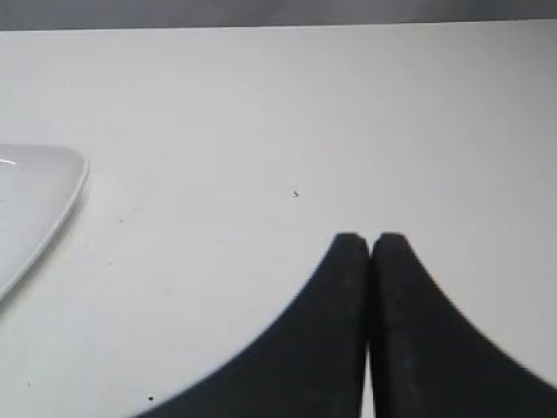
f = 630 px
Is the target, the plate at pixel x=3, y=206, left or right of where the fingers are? left
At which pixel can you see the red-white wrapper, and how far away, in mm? no red-white wrapper visible
